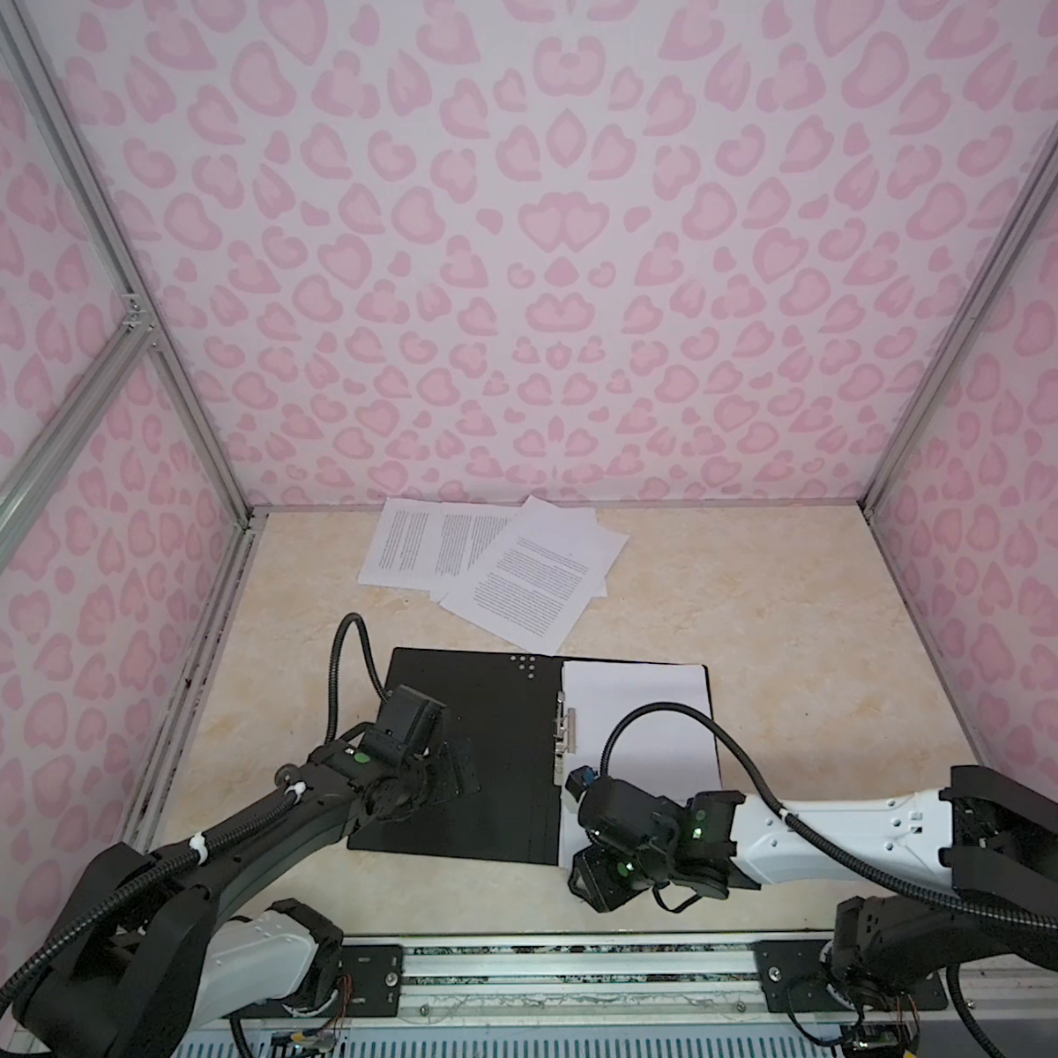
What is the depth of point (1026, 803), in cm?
46.4
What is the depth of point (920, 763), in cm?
91.8
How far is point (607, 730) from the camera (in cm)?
77.7
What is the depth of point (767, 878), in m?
0.573
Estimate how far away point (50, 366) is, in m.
0.793
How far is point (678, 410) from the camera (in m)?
1.114
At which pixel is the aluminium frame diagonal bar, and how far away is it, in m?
(133, 335), 0.906 m
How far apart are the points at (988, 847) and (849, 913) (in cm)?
21.1
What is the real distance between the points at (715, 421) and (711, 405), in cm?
3.9
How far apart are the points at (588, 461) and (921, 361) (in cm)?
55.0
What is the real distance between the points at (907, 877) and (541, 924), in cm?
44.5
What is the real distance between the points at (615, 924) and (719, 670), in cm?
39.6
